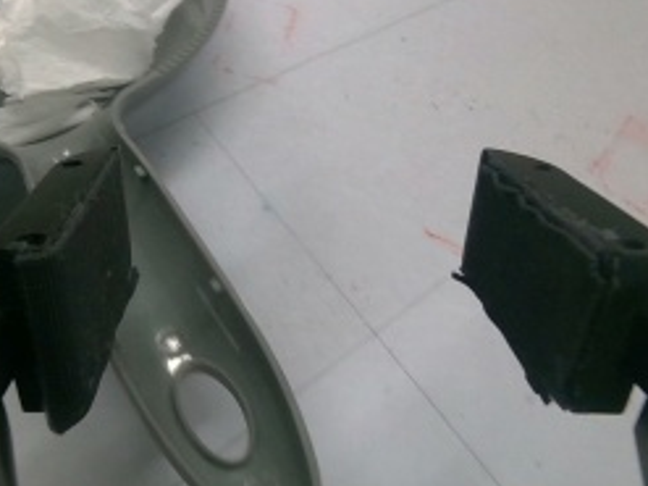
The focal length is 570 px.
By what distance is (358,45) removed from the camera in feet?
0.721

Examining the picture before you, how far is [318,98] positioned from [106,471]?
13.6 cm

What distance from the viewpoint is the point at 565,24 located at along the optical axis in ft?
0.849

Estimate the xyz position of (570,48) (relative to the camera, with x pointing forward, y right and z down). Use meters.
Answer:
(0.251, 0.103, -0.082)

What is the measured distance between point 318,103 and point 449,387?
10.3 cm

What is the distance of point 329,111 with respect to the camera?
0.200 metres

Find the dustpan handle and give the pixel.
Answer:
(216, 371)

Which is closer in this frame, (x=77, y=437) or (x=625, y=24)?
(x=77, y=437)

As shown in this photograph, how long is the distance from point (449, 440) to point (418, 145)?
9.8cm

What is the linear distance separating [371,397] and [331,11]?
0.495 feet

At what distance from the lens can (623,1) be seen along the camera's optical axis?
27.9 cm

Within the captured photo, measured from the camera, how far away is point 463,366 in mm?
166

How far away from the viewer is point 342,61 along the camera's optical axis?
0.213 m

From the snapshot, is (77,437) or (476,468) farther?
(476,468)

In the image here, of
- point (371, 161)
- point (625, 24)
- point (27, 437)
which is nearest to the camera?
point (27, 437)

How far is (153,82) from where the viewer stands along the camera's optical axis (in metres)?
0.150

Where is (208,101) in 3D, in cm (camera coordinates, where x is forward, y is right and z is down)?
(18.8, -3.9, -4.7)

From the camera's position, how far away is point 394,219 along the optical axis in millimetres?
185
